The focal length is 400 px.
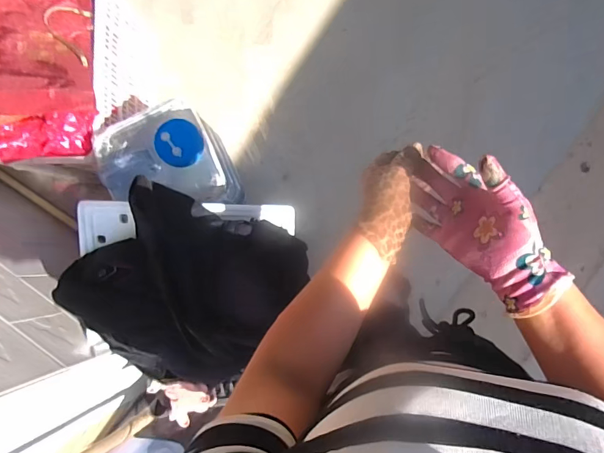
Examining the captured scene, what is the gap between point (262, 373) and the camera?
0.352 meters

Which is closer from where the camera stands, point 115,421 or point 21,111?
point 21,111

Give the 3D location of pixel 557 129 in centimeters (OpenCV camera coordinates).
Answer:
(85.4, -32.2, 129.0)

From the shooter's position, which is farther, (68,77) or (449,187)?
(68,77)

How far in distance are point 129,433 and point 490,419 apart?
966 millimetres

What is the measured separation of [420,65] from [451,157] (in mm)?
1141

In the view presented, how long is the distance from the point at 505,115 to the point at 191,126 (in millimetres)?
1074

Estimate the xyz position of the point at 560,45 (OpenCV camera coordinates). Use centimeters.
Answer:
(83.1, -57.6, 125.5)

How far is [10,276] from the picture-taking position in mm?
904

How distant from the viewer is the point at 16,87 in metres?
1.034

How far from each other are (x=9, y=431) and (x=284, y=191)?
35.48 inches

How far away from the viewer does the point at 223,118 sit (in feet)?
4.271

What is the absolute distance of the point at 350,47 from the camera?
1.368 m

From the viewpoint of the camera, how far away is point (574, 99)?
124.9 cm

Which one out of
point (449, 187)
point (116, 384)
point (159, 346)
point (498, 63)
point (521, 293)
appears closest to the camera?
point (521, 293)

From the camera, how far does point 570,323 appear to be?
13.30 inches

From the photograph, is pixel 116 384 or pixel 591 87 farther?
pixel 591 87

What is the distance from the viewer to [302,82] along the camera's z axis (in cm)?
133.1

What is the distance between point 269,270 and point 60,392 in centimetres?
50.7

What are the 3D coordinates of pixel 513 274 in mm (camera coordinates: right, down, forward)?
(205, 46, 366)

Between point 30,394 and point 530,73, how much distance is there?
161.4 centimetres

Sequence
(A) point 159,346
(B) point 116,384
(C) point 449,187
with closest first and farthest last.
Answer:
(C) point 449,187, (A) point 159,346, (B) point 116,384

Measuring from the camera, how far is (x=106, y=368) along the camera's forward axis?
0.952 metres
